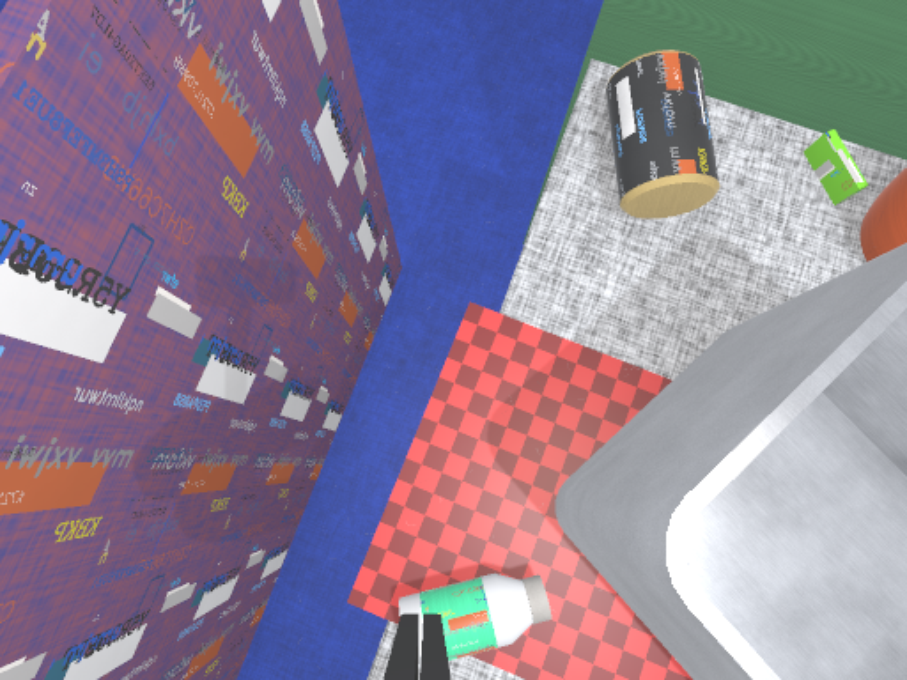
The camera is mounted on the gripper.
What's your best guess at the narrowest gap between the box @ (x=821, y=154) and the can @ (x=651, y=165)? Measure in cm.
10
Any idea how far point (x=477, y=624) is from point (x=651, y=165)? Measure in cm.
35
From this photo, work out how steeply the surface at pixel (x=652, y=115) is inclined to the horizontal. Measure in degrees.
28
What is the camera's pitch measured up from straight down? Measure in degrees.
12
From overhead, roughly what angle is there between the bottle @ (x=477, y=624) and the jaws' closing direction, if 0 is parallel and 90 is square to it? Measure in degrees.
15
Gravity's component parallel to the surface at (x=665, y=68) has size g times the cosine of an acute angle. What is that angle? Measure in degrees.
84
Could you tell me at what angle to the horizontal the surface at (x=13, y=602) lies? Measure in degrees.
90
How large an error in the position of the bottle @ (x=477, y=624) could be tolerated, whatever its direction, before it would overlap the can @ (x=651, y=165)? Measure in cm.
29
